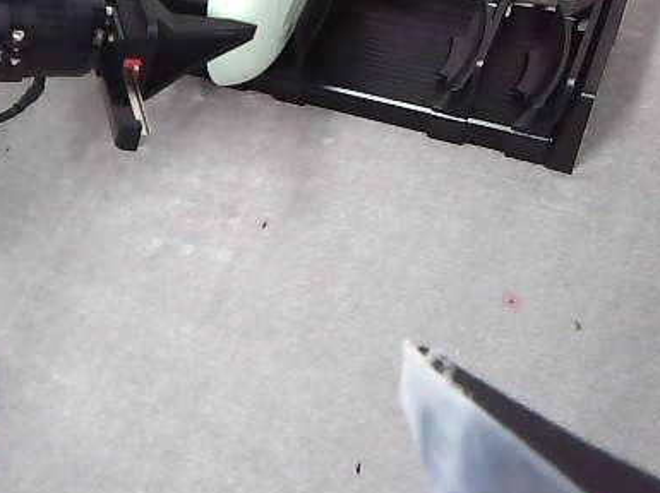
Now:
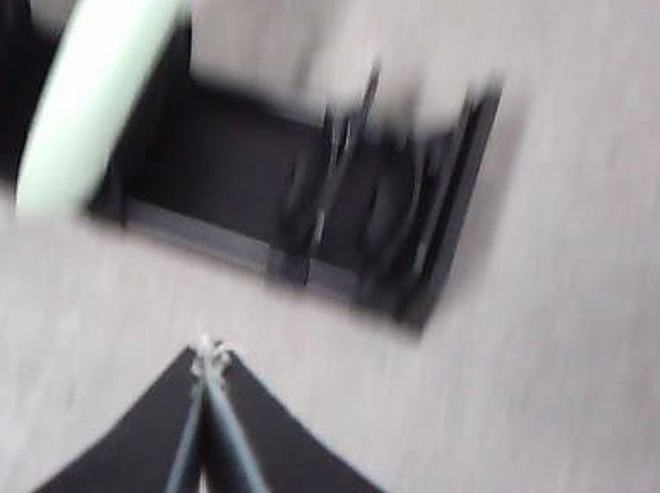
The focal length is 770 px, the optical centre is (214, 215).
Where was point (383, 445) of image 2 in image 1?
[537, 257]
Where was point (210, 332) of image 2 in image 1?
[380, 175]
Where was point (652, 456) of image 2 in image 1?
out of view
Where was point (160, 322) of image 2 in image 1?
[336, 169]
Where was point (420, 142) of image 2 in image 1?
[568, 10]
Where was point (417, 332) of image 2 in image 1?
[567, 167]
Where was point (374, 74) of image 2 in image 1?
out of view
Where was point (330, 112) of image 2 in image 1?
out of view
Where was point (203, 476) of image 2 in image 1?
on the gripper
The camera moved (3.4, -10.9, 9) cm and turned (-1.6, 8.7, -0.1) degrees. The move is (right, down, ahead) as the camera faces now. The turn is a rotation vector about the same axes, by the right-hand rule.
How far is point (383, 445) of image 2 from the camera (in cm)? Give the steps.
Same point in image 1: (537, 257)
Lens distortion: small
Without the rotation = (537, 257) rotated by (1.6, -8.7, 0.1) degrees = (406, 234)
Parallax in y = 234 - 445 = -211 px
Pixels from centre = 234 - 215 = 19 px
Depth = (focal length * move down - pixels from centre * move ahead) / parallax = (770 * (-10.9) - 19 * 9) / (-211) = (-8393 - 171) / (-211) = -8564 / (-211) = 40.6 cm
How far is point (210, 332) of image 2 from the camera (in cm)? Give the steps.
Same point in image 1: (380, 175)
Lens distortion: small
Without the rotation = (380, 175) rotated by (1.6, -8.7, 0.1) degrees = (261, 155)
Parallax in y = 155 - 332 = -177 px
Pixels from centre = 155 - 215 = -60 px
Depth = (focal length * move down - pixels from centre * move ahead) / parallax = (770 * (-10.9) - (-60) * 9) / (-177) = (-8393 - (-540)) / (-177) = -7853 / (-177) = 44.4 cm
